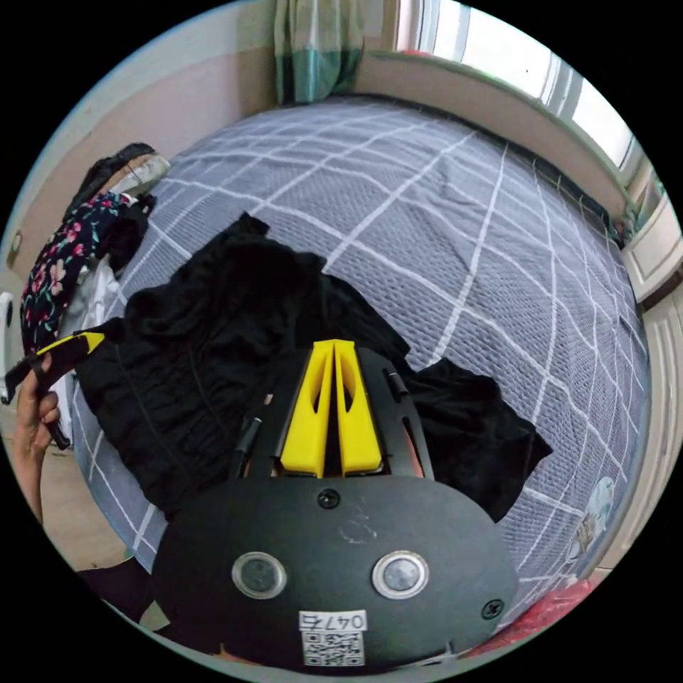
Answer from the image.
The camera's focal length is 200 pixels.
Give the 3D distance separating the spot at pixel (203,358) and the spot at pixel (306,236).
Straight line: 18.4 centimeters.
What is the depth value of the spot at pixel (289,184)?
It's 25.9 centimeters away.
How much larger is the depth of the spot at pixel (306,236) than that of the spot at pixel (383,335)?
The spot at pixel (306,236) sits 4.4 centimeters further back.
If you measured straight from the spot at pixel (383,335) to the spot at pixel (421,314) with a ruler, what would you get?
Somewhere around 5.4 centimeters.
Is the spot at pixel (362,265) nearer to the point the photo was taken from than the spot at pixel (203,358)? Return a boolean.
False
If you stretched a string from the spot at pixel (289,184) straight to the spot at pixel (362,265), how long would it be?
Close to 21.0 centimeters.
